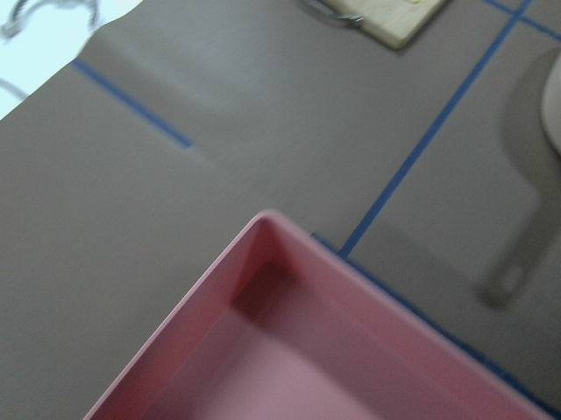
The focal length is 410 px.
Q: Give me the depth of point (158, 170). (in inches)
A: 17.7
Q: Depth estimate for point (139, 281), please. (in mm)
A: 409
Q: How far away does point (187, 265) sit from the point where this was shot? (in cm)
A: 41.4
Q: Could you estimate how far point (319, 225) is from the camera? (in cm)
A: 42.5
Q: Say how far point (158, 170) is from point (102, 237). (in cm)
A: 9.2
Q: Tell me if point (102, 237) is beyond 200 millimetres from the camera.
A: Yes
